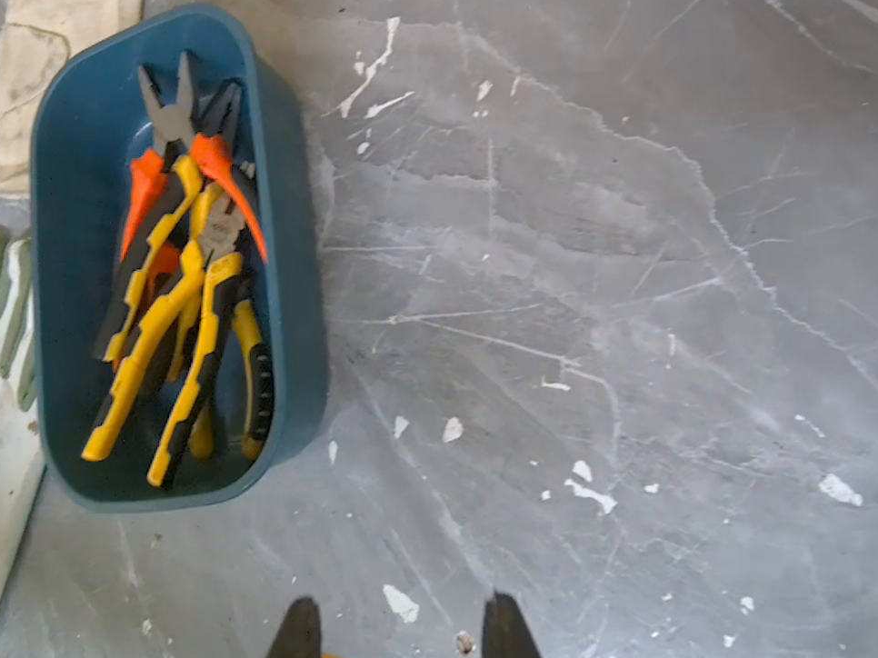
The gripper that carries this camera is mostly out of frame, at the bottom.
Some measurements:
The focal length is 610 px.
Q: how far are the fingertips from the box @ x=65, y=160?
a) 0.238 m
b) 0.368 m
b
